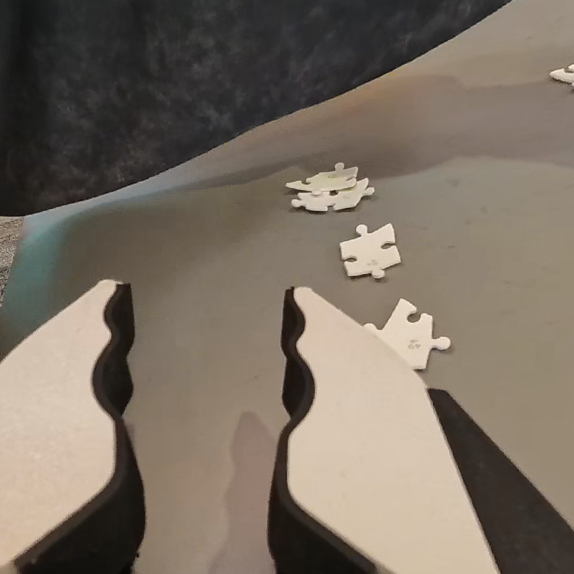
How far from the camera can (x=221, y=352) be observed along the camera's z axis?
23.3 cm

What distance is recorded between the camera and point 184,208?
0.329 metres

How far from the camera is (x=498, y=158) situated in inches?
12.09

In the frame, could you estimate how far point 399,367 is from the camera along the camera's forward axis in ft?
0.329

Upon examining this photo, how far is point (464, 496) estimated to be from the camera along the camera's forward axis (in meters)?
0.075

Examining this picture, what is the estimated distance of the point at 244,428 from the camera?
20.2 centimetres

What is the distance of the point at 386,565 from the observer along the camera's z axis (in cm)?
6.3
